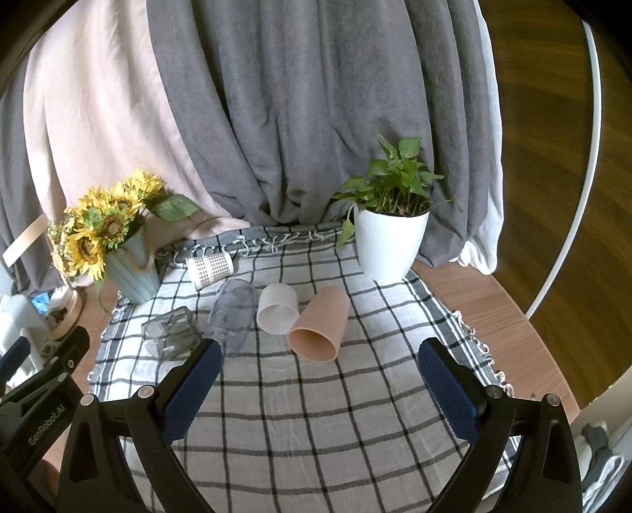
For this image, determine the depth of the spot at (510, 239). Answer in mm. Somewhere near 406 millimeters.
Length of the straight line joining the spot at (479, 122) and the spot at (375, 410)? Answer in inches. Straight line: 20 inches.
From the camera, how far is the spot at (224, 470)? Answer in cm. Estimated at 21 centimeters.
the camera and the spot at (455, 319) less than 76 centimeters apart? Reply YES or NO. YES
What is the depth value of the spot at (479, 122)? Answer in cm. It's 31 centimeters away.
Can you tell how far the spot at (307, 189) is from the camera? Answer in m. Roughly 0.49 meters from the viewpoint.
